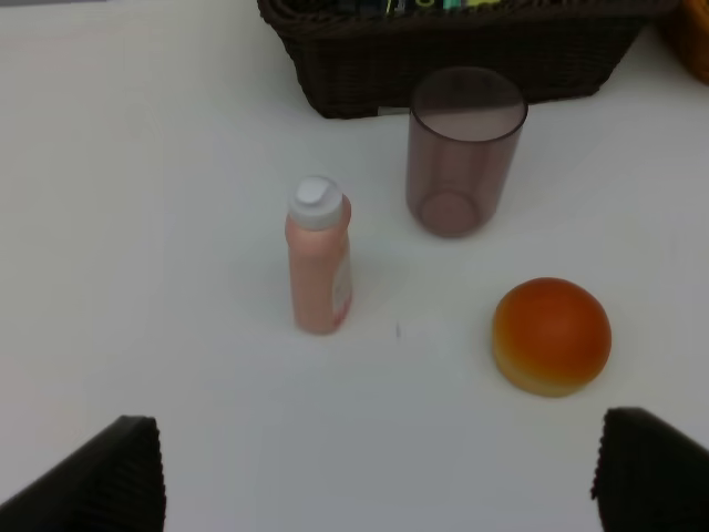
Question: How much lateral travel brings the tool tip in line with the pink bottle (centimeters)? No need to be exact. Use signs: + is left.
Answer: 2

Question: how far r the fingers from the fruit
(Unit: centimeters) No need to be exact.
Answer: 26

Question: Would moving the gripper 50 centimetres in its pointing direction leave it still before the pink bottle? Return a boolean.
Answer: False

